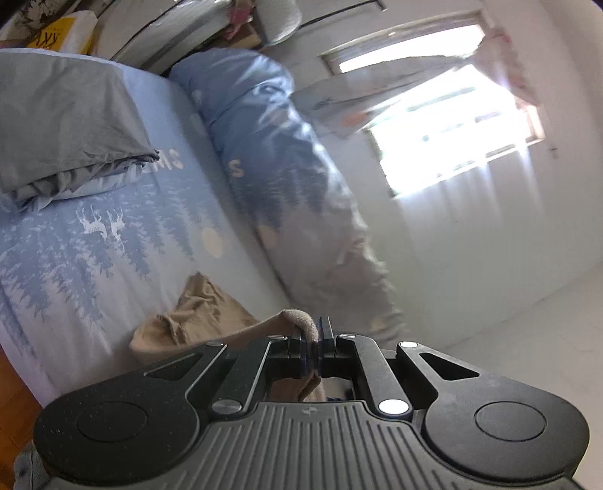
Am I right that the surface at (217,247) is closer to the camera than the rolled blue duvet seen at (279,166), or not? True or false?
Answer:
True.
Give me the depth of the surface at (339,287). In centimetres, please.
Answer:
Maybe 91 centimetres.
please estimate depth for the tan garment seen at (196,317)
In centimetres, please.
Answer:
Depth: 43 centimetres.
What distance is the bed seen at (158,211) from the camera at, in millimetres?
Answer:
Roughly 481 millimetres.
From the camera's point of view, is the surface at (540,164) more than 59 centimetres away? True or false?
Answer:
True.
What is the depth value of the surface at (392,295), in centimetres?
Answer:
Around 109 centimetres.
